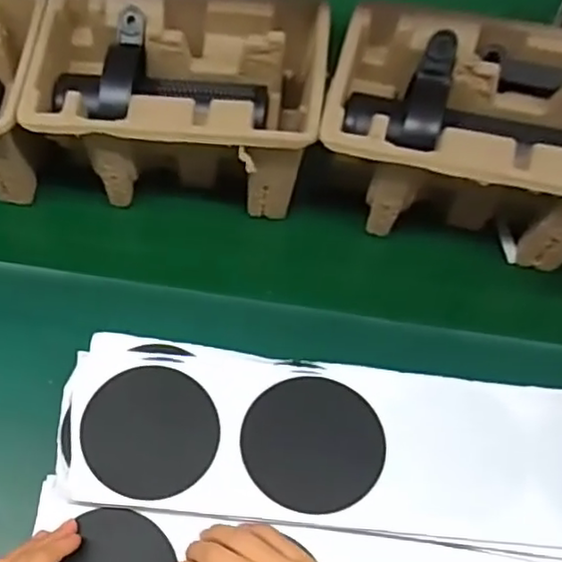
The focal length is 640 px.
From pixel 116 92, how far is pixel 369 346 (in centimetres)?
29.1

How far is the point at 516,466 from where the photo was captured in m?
0.46

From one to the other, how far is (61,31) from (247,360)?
315 millimetres

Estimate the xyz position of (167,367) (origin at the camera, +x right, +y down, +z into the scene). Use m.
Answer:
(-0.081, 0.061, 0.444)

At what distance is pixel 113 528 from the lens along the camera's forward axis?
1.326ft

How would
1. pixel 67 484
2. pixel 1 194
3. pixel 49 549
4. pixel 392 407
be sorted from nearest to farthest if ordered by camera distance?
1. pixel 49 549
2. pixel 67 484
3. pixel 392 407
4. pixel 1 194

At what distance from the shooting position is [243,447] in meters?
0.42

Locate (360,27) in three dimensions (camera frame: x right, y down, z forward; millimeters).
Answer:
(53, -183, 560)

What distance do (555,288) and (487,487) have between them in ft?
0.73

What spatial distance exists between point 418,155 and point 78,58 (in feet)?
0.98

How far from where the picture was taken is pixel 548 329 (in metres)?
0.64

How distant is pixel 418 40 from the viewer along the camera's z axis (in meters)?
0.57

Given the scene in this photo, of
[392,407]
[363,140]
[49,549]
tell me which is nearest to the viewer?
[49,549]

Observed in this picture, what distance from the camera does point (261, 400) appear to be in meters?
0.44

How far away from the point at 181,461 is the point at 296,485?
7.9 cm

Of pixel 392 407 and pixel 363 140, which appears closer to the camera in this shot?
pixel 392 407

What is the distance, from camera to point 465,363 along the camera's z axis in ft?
1.87

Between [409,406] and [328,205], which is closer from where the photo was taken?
[409,406]

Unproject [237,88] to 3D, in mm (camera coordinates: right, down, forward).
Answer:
(-41, -151, 575)

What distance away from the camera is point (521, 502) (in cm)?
44.7

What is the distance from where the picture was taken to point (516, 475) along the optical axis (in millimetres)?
457

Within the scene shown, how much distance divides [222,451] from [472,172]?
0.26 metres

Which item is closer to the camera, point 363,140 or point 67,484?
point 67,484
